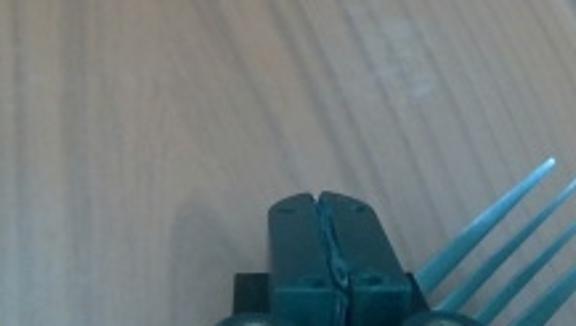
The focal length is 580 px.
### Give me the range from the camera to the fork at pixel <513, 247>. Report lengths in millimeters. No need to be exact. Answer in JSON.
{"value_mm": 124}

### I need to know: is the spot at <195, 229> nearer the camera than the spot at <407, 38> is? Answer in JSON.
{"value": true}

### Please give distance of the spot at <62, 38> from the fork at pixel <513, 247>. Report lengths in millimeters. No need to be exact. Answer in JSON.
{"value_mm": 114}

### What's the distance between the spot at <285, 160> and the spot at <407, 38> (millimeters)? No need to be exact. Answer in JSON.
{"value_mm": 47}

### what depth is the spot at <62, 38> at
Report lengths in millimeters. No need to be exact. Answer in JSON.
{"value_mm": 138}

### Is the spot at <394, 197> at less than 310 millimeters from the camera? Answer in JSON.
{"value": true}

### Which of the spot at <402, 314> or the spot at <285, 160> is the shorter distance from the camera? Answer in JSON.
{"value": "spot at <402, 314>"}

